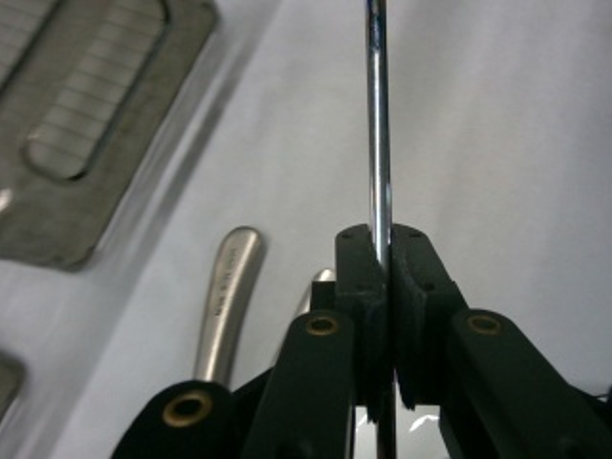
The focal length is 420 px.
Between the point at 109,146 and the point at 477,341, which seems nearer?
the point at 477,341

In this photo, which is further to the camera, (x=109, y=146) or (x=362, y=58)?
(x=362, y=58)

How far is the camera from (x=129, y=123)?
0.18m

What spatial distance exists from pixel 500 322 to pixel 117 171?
0.560 feet

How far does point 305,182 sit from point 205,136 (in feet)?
0.18

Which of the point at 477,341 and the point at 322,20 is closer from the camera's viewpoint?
the point at 477,341

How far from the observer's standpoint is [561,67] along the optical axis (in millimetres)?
190

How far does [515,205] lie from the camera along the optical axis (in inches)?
6.94

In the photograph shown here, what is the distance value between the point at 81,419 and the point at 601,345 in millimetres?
216

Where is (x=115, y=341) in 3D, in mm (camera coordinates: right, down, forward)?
(-80, 48, 184)

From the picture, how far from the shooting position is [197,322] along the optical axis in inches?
7.17

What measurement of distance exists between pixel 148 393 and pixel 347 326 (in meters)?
0.14

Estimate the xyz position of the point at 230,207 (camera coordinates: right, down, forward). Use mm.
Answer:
(-34, -10, 193)

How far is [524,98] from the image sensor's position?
0.19 meters

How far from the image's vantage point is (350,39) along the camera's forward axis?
207mm

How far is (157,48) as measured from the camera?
0.600 ft

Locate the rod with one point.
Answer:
(377, 144)

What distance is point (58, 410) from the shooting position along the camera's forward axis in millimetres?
180
